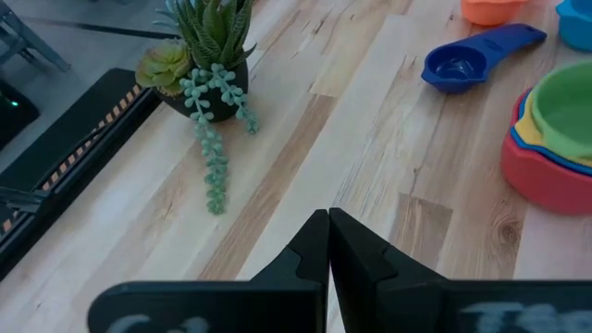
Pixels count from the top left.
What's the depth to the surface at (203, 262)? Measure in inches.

10 in.

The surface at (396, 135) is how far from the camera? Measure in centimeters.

27 cm.

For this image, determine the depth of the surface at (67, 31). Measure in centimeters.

289 cm.

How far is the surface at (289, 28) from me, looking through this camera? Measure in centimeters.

41 cm.

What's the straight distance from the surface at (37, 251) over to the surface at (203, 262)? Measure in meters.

0.20 m.

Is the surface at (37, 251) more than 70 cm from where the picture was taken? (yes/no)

No.

